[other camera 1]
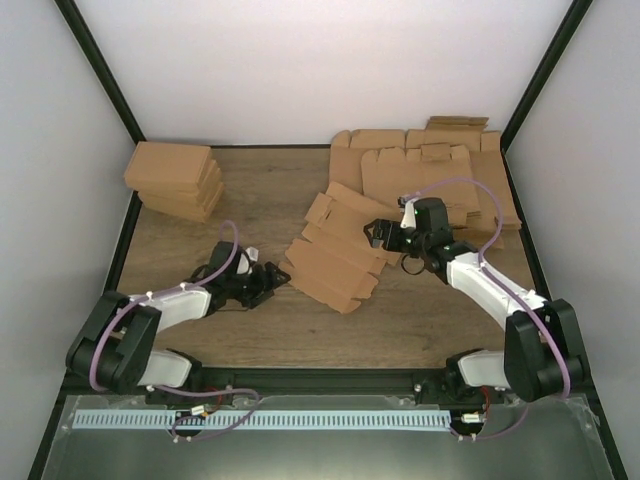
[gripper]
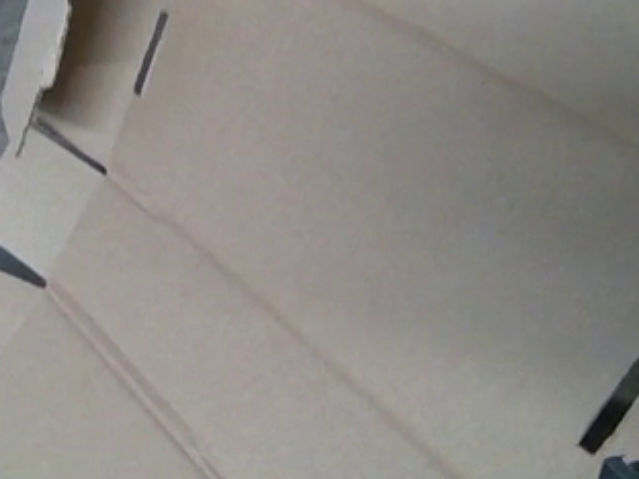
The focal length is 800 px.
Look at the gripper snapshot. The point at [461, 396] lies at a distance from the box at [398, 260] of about 4.0 centimeters.
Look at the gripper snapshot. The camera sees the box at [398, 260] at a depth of 22.8 centimeters.
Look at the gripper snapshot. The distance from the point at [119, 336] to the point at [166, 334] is 2.0 centimeters.
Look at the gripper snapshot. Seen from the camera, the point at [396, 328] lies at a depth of 22.8 centimeters.
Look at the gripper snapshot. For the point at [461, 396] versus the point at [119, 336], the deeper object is the point at [119, 336].
